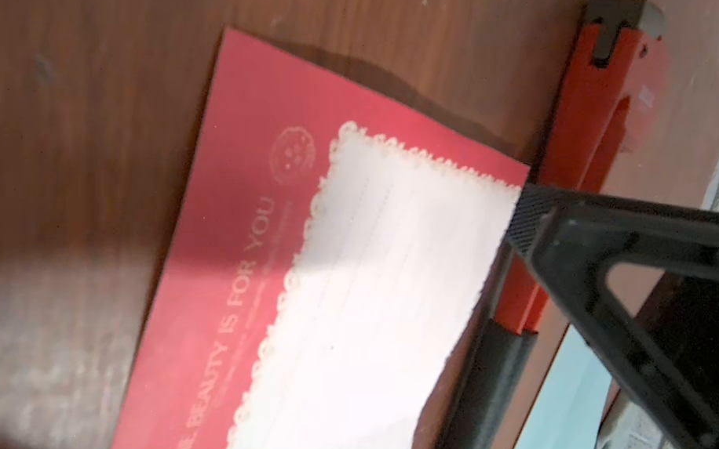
Tell me how far it is between the spot at pixel (73, 204) and the letter at (342, 371).
A. 8 cm B. 5 cm C. 3 cm
Answer: A
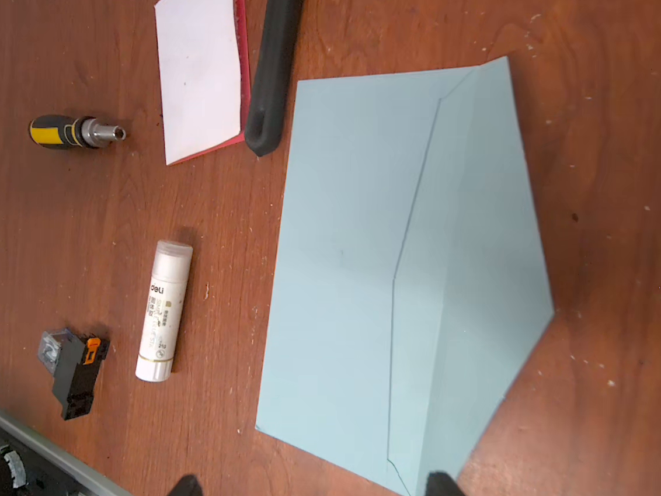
Tell me how far it is between the envelope at (340, 270) and the spot at pixel (24, 249).
A. 7 cm B. 21 cm C. 38 cm D. 12 cm
Answer: C
